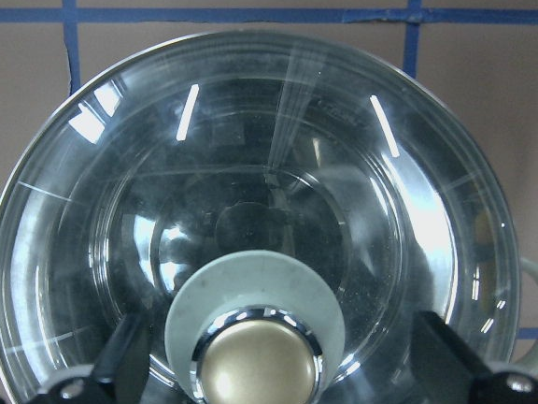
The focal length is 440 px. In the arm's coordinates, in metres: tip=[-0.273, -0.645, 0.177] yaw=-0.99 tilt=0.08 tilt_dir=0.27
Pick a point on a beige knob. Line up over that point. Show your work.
Beige knob: pixel (259, 369)
Going straight down, the gripper lands at: (278, 325)
Offset right in the picture ≈ -0.007 m
Offset up in the picture ≈ -0.006 m
Picture right, in the arm's axes = (cos(yaw), sin(yaw)) = (cos(-0.99), sin(-0.99)) = (0.549, -0.836)
Picture up, in the arm's axes = (-sin(yaw), cos(yaw)) = (0.836, 0.549)
Move = offset right · picture right + offset up · picture up = -0.007 · (0.549, -0.836) + (-0.006) · (0.836, 0.549) = (-0.009, 0.003) m
Goal = tip + move = (-0.273, -0.645) + (-0.009, 0.003) = (-0.282, -0.642) m
Distance to move = √((-0.009)² + 0.003²) = 0.009 m
Already lined up (within 0.02 m)? 0.009 < 0.02, so yes
